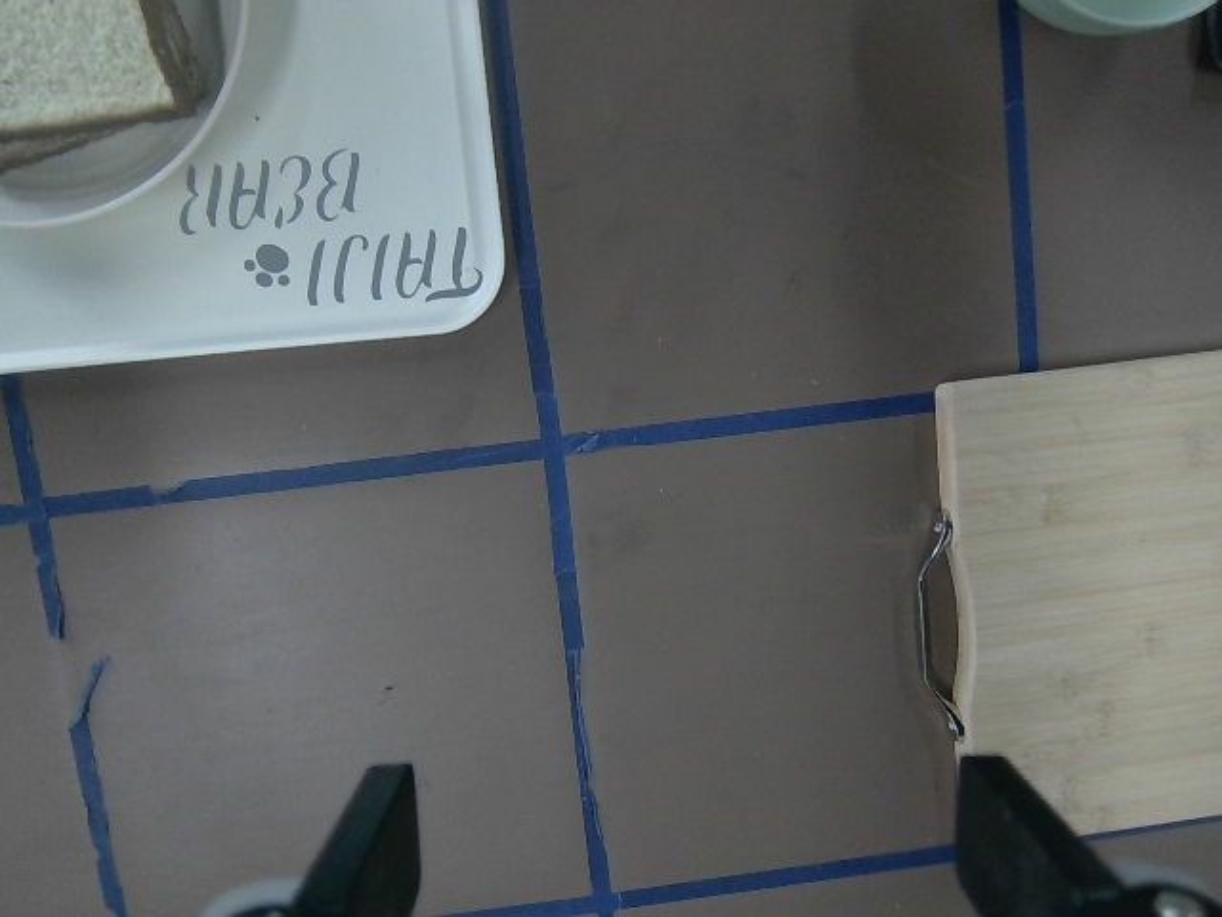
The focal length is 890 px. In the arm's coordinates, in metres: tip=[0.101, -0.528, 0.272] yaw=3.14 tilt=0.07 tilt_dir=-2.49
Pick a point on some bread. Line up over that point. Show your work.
Bread: at (90, 67)
Where the gripper would land: (609, 540)
Error right in the picture ~ -0.206 m
Error up in the picture ~ 0.208 m
Picture right, in the arm's axes = (cos(yaw), sin(yaw)) = (cos(3.14), sin(3.14)) = (-1.000, 0.002)
Picture up, in the arm's axes = (-sin(yaw), cos(yaw)) = (-0.002, -1.000)
Move = error right * picture right + error up * picture up = -0.206 * (-1.000, 0.002) + 0.208 * (-0.002, -1.000) = (0.206, -0.208) m
Target = tip + move = (0.101, -0.528) + (0.206, -0.208) = (0.307, -0.736) m
Distance to move = sqrt(0.206**2 + (-0.208)**2) = 0.293 m
Lined up to begin with (within 0.02 m)? 0.293 >= 0.02, so no
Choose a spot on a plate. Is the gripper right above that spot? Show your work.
Plate: at (73, 186)
Where the gripper would land: (609, 540)
Error right in the picture ~ -0.236 m
Error up in the picture ~ 0.170 m
Picture right, in the arm's axes = (cos(yaw), sin(yaw)) = (cos(3.14), sin(3.14)) = (-1.000, 0.002)
Picture up, in the arm's axes = (-sin(yaw), cos(yaw)) = (-0.002, -1.000)
Move = error right * picture right + error up * picture up = -0.236 * (-1.000, 0.002) + 0.170 * (-0.002, -1.000) = (0.236, -0.170) m
Target = tip + move = (0.101, -0.528) + (0.236, -0.170) = (0.337, -0.698) m
Distance to move = sqrt(0.236**2 + (-0.170)**2) = 0.291 m
Lined up (within 0.02 m)? 0.291 >= 0.02, so no
